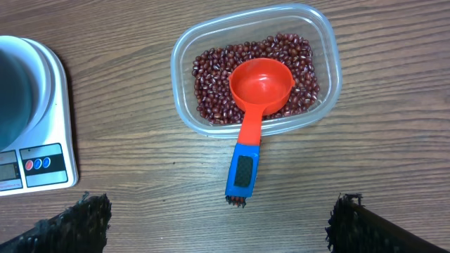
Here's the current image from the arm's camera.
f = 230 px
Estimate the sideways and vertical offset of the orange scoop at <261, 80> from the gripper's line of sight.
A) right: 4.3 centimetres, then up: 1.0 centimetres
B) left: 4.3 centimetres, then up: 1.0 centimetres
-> A
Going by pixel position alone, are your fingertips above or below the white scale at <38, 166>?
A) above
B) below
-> B
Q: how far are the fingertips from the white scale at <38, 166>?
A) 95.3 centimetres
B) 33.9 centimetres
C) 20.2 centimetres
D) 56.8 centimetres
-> B
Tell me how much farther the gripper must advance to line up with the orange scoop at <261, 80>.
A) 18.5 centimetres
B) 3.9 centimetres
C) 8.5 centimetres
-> A
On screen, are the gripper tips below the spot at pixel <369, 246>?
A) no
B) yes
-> A
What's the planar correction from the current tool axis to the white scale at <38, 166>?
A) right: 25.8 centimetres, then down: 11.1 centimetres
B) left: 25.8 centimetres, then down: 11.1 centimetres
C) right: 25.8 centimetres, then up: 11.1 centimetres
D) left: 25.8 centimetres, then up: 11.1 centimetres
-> B
